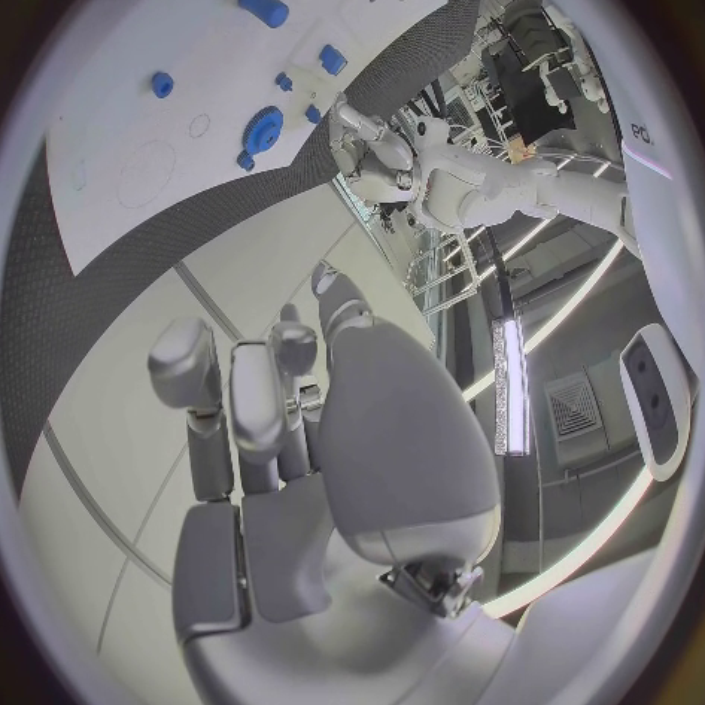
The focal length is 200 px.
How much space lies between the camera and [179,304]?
682mm

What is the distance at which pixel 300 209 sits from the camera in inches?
46.95

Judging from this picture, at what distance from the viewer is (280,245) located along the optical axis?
3.578 feet

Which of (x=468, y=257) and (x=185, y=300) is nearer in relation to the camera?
(x=185, y=300)

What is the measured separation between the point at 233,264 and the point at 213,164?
85.3cm

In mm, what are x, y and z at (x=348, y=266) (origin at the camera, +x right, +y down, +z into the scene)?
(-30, -494, 1386)

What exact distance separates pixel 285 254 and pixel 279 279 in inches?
5.75

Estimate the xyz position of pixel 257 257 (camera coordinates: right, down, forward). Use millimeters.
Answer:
(-525, -424, 988)

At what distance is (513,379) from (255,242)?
1.295 metres

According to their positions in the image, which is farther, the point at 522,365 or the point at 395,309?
the point at 395,309

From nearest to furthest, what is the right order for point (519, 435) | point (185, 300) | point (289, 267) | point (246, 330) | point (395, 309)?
1. point (519, 435)
2. point (185, 300)
3. point (246, 330)
4. point (289, 267)
5. point (395, 309)

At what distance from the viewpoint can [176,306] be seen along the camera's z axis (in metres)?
0.671

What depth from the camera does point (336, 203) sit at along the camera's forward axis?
4.538 feet

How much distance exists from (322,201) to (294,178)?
1.006 metres

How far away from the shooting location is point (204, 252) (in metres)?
0.793

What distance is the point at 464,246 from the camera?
1.368 metres

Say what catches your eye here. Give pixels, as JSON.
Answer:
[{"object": "task board", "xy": [130, 143]}]

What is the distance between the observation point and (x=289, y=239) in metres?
1.134
